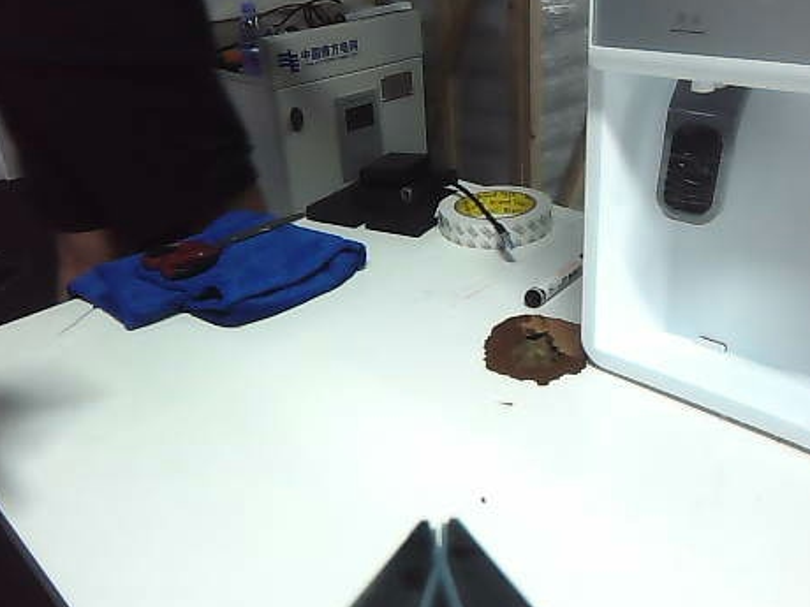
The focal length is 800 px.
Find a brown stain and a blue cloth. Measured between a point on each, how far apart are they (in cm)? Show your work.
Brown stain: pixel (537, 349), depth ≈ 60.9 cm
Blue cloth: pixel (279, 270), depth ≈ 70.2 cm
Difference in the image plane ≈ 22.4 cm
Depth difference = 70.2 - 60.9 = 9.3 cm
Straight-line distance = sqrt(difference in the image plane^2 + depth difference^2) = sqrt(22.4^2 + 9.3^2) = 24.3 cm
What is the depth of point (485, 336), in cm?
63.1
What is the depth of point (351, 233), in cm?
85.6
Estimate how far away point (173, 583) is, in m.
0.426
